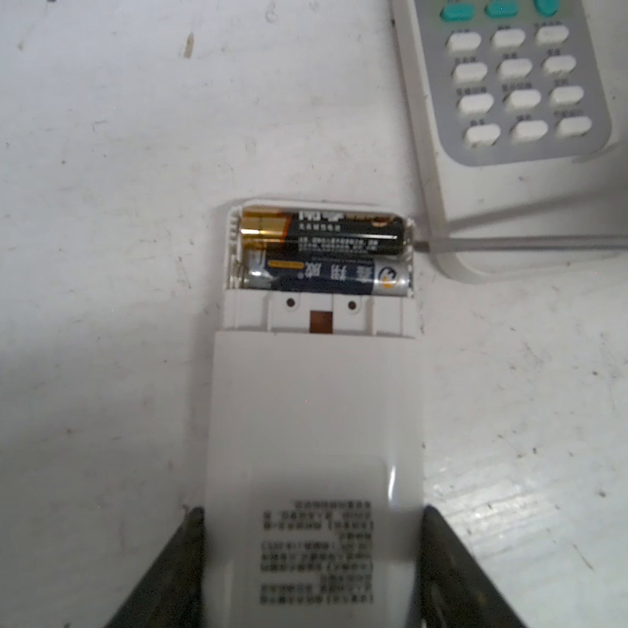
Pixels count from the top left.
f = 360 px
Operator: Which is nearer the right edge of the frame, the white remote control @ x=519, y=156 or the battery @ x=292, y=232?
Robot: The white remote control.
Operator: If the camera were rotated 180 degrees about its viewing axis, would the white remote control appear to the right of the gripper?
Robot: No.
